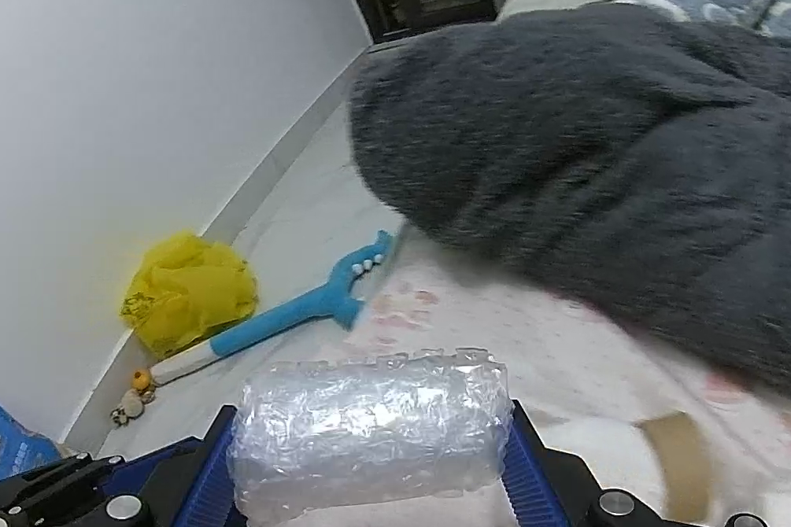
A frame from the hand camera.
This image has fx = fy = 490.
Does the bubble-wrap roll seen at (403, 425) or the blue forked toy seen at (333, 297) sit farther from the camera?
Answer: the blue forked toy
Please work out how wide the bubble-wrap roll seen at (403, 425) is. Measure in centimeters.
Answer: 3.2 cm
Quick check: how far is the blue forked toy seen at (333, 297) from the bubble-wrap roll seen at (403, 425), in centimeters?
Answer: 90.5 cm
